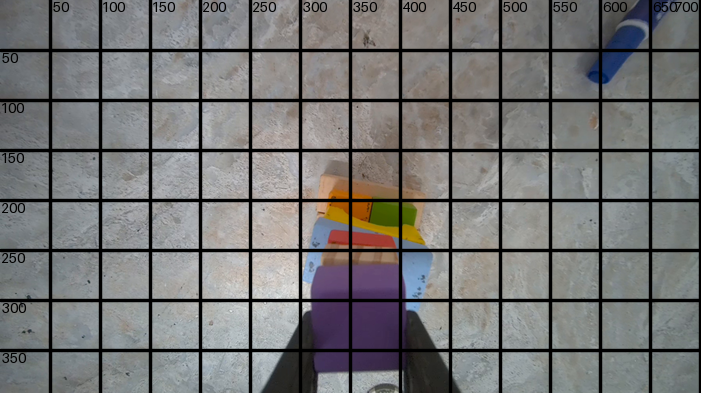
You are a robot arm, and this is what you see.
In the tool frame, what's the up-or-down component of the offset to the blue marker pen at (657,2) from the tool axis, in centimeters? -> up 10.6
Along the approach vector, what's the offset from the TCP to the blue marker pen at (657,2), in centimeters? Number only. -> 13.5
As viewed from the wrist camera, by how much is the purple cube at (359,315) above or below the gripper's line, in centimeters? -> up 1.5
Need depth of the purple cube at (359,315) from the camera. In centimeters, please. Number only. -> 8.2
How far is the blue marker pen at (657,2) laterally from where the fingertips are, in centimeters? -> right 19.3
